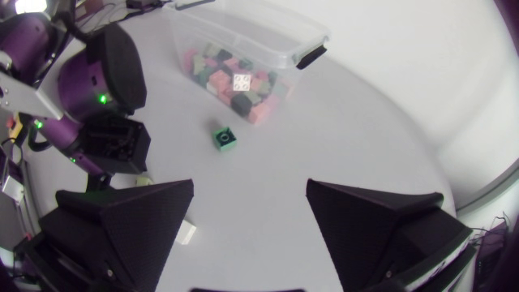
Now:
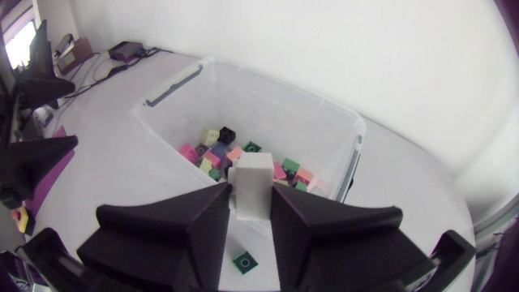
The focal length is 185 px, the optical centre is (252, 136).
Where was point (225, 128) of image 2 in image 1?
[224, 50]
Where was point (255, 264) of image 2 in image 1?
[234, 139]
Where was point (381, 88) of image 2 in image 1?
[362, 46]
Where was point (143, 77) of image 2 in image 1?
[158, 19]
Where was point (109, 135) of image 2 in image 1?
hidden
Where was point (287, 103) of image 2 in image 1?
[276, 21]
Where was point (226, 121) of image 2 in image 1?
[227, 42]
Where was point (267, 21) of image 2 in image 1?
out of view
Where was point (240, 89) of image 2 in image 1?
[243, 14]
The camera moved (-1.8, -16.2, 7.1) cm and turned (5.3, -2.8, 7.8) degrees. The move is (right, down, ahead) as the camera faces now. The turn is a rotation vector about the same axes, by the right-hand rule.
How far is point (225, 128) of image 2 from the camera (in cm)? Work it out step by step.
Match in image 1: (224, 50)
Lens distortion: too large to triangulate
Estimated depth ≈ 39.9 cm
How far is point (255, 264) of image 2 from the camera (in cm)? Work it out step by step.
Match in image 1: (234, 139)
Lens distortion: too large to triangulate
Estimated depth ≈ 23.7 cm
